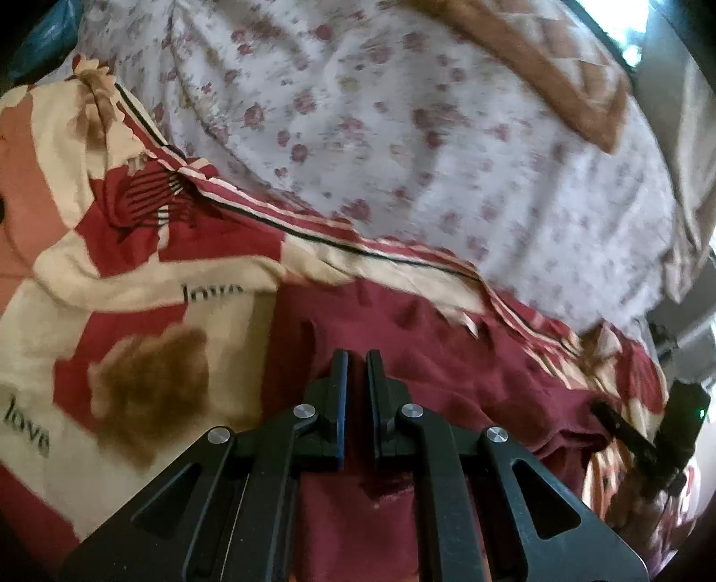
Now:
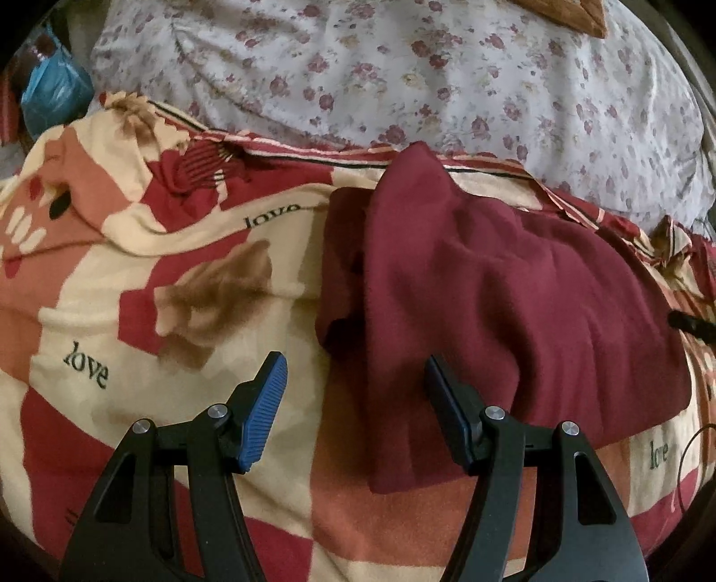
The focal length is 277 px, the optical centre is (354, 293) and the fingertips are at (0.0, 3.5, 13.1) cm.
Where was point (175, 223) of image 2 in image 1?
[109, 267]
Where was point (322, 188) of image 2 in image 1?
[270, 266]
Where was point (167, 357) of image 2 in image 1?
[107, 443]
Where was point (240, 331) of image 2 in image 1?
[179, 441]
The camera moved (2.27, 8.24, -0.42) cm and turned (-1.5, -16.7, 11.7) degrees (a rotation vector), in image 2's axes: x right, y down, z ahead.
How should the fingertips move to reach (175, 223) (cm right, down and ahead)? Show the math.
Match in image 1: (109, 267)
Lens distortion: too large to triangulate
Depth ≈ 23.2 cm
Right of the camera ≈ -18.3 cm
Down from the camera ≈ -7.2 cm
From the fingertips = (right, down, depth) - fingertips = (-18.3, -7.2, 23.2) - (0.0, 3.5, 13.1) = (-18.3, -10.7, 10.1) cm
Between the fingers? no
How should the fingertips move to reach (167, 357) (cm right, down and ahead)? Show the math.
Match in image 1: (107, 443)
Lens distortion: too large to triangulate
Depth ≈ 15.3 cm
Right of the camera ≈ -12.8 cm
Down from the camera ≈ 4.3 cm
From the fingertips = (right, down, depth) - fingertips = (-12.8, 4.3, 15.3) - (0.0, 3.5, 13.1) = (-12.8, 0.8, 2.2) cm
Between the fingers? no
